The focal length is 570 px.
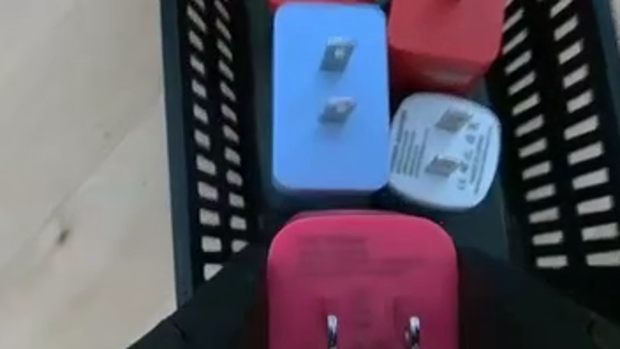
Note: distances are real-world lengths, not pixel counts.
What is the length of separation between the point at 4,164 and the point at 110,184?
3.8 cm

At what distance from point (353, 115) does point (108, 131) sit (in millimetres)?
103

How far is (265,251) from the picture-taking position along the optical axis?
0.103 metres

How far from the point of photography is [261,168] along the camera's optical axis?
0.190 metres

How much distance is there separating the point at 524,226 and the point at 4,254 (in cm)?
17.0

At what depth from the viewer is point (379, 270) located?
0.095 meters

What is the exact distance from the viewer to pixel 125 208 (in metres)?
0.190

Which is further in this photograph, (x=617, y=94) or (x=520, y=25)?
(x=520, y=25)

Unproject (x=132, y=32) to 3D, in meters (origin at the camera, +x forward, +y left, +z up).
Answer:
(0.200, 0.063, 0.050)

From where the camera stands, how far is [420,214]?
0.151 metres

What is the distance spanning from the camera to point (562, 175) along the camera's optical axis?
0.162 meters

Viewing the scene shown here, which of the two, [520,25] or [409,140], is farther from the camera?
[520,25]

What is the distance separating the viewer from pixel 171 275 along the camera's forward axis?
186 millimetres

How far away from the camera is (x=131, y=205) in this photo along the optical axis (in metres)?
0.190

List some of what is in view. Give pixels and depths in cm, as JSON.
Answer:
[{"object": "small white block", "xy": [442, 159], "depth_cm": 14.2}, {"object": "red plug block", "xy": [360, 309], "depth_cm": 9.4}, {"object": "pale blue block", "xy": [328, 99], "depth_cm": 12.8}]

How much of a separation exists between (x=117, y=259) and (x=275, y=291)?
10.9cm

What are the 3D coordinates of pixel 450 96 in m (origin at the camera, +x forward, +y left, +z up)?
(0.151, -0.037, 0.021)

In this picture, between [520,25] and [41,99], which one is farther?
[41,99]
